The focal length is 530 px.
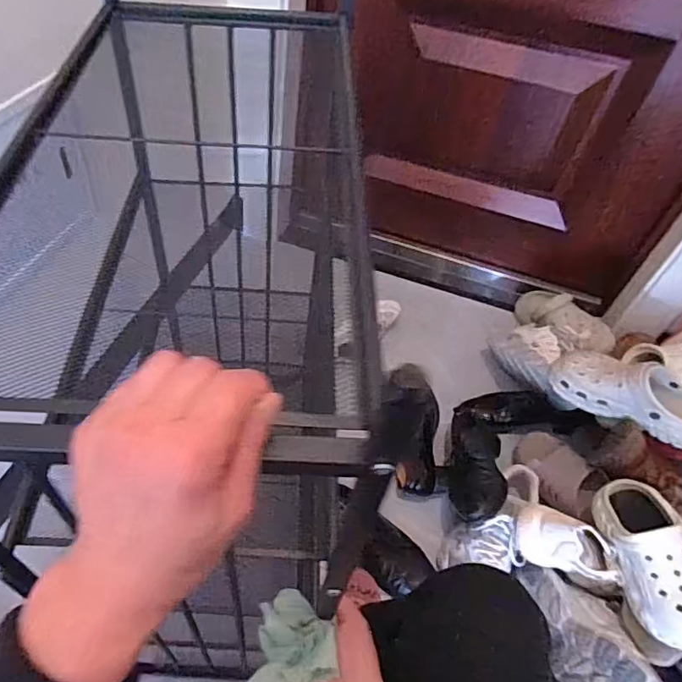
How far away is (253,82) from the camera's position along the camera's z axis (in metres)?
0.69

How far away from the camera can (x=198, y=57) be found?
2.172 ft

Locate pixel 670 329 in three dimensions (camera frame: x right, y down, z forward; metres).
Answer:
(0.683, -0.015, 1.204)

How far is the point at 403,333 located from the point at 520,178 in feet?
1.43

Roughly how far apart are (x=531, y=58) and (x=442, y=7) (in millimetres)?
203

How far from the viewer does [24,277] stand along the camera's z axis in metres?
0.73

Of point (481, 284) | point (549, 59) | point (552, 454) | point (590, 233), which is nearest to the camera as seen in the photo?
point (552, 454)

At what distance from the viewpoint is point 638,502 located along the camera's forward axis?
922 mm

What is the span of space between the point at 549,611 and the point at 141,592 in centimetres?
79.1

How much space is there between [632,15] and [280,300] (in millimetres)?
778

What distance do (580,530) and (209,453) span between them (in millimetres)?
750

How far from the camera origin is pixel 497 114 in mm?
1251

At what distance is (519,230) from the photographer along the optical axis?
4.529 feet

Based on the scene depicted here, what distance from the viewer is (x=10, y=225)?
2.283ft

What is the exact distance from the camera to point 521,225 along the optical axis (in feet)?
4.49

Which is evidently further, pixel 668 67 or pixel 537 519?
pixel 668 67

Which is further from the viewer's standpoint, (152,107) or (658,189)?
(658,189)

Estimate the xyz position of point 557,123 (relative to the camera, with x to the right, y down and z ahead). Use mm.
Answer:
(438, -441, 1207)

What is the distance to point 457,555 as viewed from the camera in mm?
891

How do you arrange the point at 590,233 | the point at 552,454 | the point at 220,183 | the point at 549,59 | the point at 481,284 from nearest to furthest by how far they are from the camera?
the point at 220,183
the point at 552,454
the point at 549,59
the point at 590,233
the point at 481,284

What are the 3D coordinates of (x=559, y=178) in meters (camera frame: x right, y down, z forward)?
(0.469, -0.347, 1.263)

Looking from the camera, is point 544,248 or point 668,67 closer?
point 668,67

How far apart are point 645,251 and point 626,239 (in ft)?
0.15
